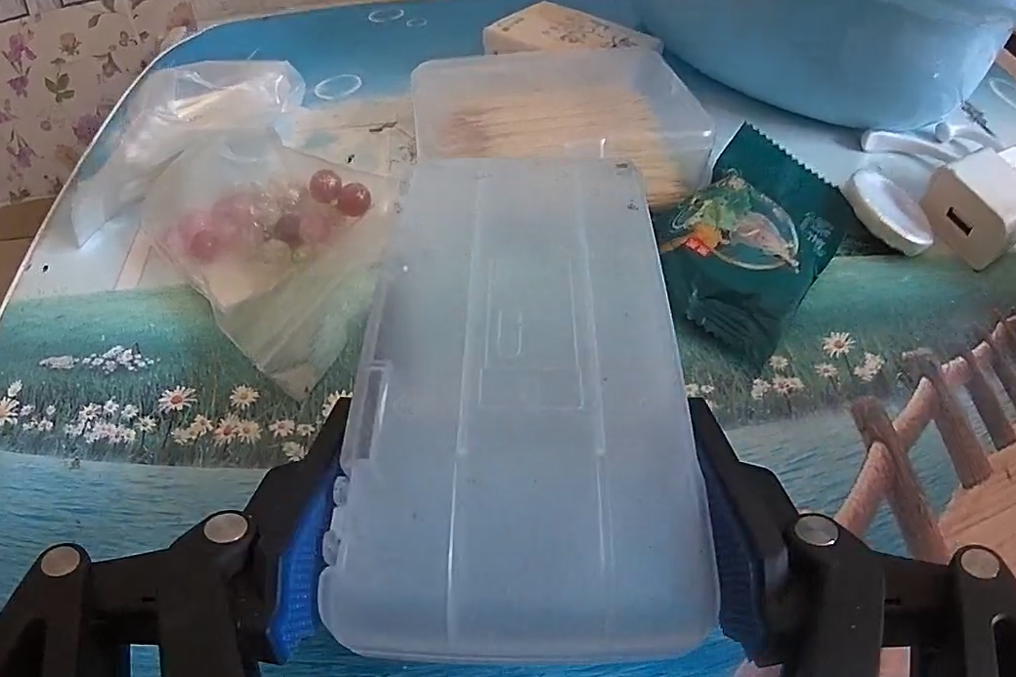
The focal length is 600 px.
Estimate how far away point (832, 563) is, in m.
0.064
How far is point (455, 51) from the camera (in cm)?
27.1
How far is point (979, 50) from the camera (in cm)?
18.2
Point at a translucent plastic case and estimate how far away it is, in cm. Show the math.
Pixel: (529, 414)
Edge pixels: (353, 411), (688, 411)
Size in pixels = 688 - 353 = 335 px
True size: about 5.6 cm
Distance from the camera = focal length * true size / size in pixels = 600 * 5.6 / 335 = 10.0 cm
